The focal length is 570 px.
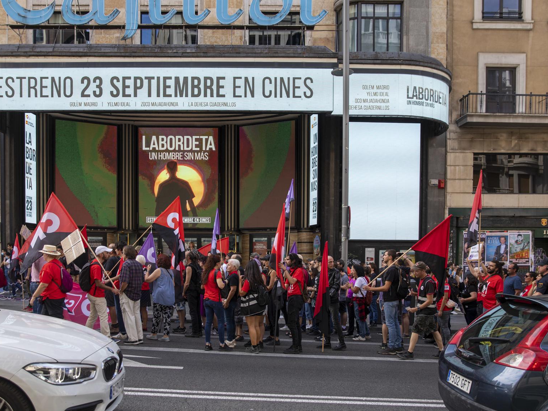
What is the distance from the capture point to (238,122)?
22479 millimetres

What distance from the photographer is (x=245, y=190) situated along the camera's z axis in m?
22.7

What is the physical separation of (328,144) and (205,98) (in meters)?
5.32

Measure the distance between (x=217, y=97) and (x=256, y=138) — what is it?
4.20 metres

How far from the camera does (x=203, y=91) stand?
60.7 feet

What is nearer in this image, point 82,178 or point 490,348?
point 490,348

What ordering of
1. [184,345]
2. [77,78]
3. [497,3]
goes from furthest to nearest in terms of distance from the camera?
[497,3], [77,78], [184,345]

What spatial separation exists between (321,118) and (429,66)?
162 inches

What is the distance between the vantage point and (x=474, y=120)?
21.2 meters

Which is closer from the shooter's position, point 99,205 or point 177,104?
point 177,104

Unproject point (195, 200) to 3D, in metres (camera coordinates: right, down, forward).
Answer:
(-3.15, -0.19, 22.77)

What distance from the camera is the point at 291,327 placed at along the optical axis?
9854 millimetres

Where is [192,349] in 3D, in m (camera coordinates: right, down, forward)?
(-1.43, 2.52, 9.95)

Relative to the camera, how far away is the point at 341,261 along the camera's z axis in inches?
479

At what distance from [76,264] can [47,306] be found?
1.54m

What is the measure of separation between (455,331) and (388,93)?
30.2ft

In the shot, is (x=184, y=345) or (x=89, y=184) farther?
(x=89, y=184)

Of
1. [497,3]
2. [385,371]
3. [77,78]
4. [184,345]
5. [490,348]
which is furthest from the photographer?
[497,3]

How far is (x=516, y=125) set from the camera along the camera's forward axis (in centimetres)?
2173

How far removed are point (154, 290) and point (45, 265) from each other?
2403mm

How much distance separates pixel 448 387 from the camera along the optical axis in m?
5.41

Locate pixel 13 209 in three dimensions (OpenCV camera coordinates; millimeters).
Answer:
(-9977, 138, 21512)

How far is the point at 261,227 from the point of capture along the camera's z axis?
73.5 ft
